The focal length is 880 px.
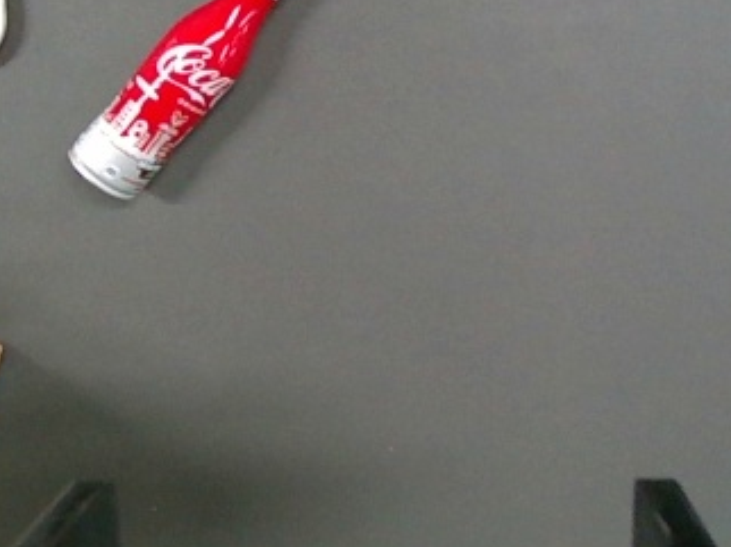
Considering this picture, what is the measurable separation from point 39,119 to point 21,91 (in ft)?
0.072

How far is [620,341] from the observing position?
23.99 inches

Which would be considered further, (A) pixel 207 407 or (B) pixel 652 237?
(A) pixel 207 407

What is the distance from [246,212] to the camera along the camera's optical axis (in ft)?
2.004

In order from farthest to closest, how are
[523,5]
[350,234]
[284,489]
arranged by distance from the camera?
1. [284,489]
2. [350,234]
3. [523,5]

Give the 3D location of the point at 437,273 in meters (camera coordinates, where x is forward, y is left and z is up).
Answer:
(0.609, -0.050, 0.001)

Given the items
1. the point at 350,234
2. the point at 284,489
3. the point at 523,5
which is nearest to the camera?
the point at 523,5

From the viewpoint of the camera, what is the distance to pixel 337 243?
0.610 meters

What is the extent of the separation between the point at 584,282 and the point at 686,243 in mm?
75

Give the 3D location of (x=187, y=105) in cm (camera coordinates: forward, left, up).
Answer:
(55.2, 11.2, 10.7)

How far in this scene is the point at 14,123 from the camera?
0.610 metres

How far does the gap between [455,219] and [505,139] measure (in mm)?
64

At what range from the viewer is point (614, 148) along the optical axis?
58.3 cm

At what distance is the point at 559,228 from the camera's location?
23.49 inches

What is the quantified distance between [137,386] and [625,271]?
1.158ft

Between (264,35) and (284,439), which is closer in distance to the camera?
(264,35)

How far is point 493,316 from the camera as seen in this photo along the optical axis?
0.612 metres

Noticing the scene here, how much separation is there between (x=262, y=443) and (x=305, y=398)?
4.6 centimetres

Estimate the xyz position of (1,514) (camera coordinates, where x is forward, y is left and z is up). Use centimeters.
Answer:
(66.5, 26.2, -17.3)

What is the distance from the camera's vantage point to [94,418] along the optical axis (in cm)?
64.7

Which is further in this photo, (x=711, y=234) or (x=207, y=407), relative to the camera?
(x=207, y=407)

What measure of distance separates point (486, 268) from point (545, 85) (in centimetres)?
13.2

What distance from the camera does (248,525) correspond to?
65.5cm
